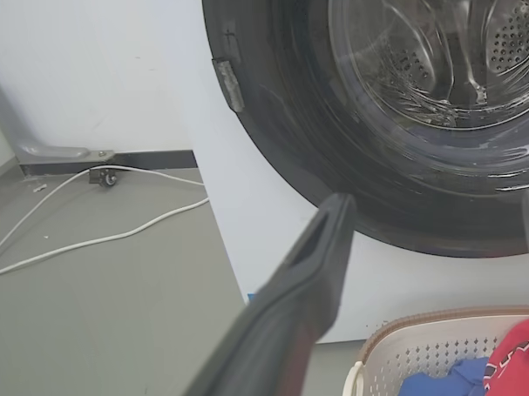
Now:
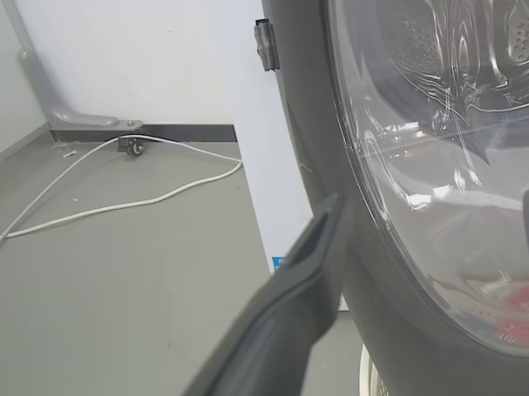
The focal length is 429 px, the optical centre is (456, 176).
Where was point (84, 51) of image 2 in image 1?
[50, 82]
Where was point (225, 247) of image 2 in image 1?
[202, 280]
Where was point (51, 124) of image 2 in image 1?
[20, 159]
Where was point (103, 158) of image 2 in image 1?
[74, 191]
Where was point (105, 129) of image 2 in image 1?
[75, 161]
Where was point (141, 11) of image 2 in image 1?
[106, 38]
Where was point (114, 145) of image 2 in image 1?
[86, 177]
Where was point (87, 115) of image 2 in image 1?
[56, 147]
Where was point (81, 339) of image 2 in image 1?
[52, 388]
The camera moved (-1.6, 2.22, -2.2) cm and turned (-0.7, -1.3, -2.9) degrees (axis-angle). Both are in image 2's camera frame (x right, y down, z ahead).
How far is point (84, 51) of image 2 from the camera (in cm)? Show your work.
Same point in image 1: (50, 82)
Lens distortion: too large to triangulate
Depth ≈ 96.8 cm
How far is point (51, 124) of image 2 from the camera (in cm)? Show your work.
Same point in image 1: (20, 159)
Lens distortion: too large to triangulate
Depth ≈ 102.4 cm
